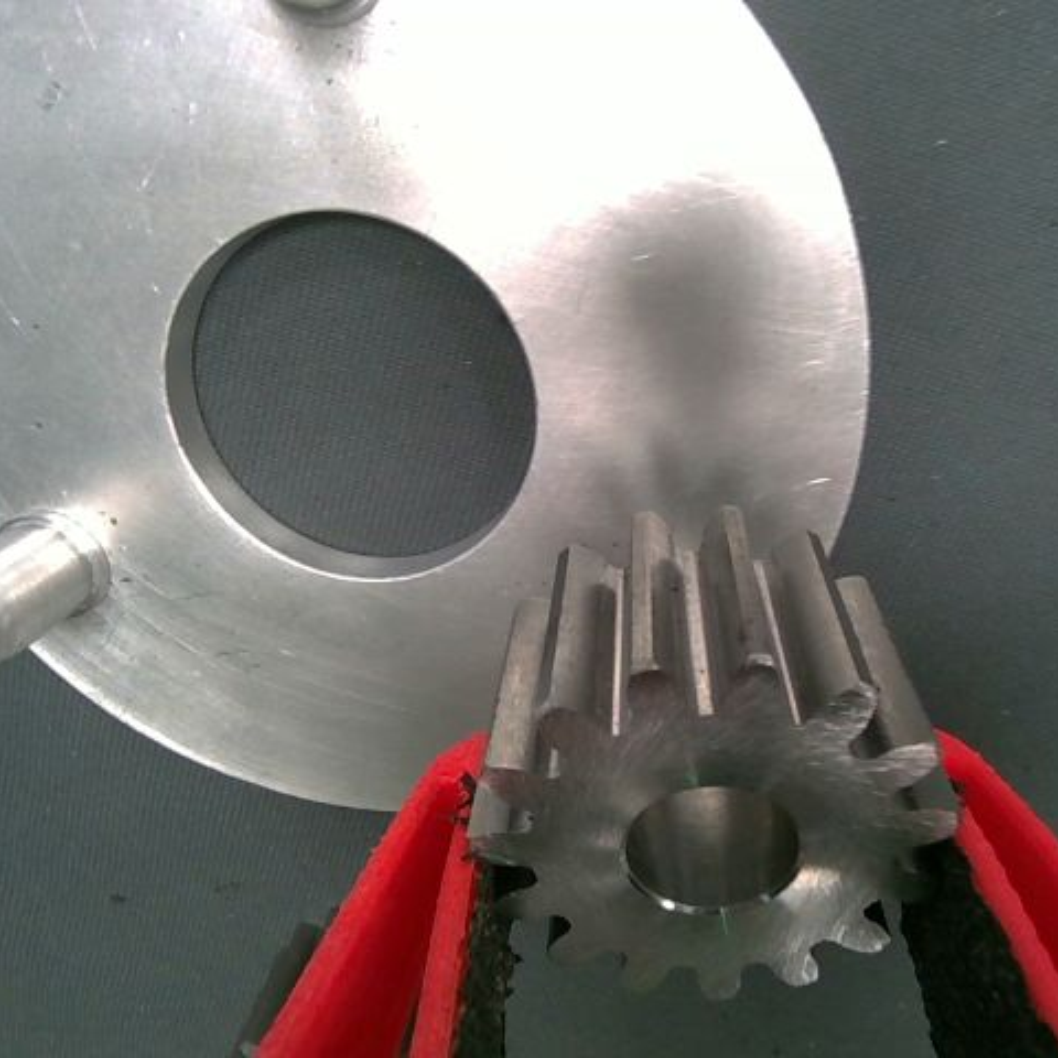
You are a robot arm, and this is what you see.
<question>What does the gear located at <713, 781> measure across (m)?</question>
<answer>about 0.041 m</answer>
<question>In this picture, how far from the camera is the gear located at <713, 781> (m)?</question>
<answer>about 0.072 m</answer>
